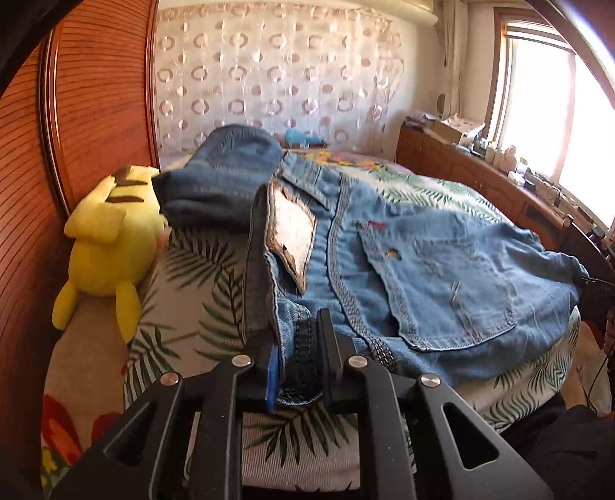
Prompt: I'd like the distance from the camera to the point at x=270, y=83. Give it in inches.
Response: 57.8 inches or so.

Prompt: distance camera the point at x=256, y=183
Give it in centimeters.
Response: Maybe 23.1 centimeters.

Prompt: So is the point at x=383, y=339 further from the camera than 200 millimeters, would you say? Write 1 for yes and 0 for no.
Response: 0

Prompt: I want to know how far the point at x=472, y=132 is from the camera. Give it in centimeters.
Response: Approximately 129.7 centimeters.

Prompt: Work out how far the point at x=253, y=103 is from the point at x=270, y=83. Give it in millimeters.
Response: Estimated: 210 millimeters.

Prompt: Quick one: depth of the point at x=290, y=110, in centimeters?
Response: Around 165.7 centimeters.

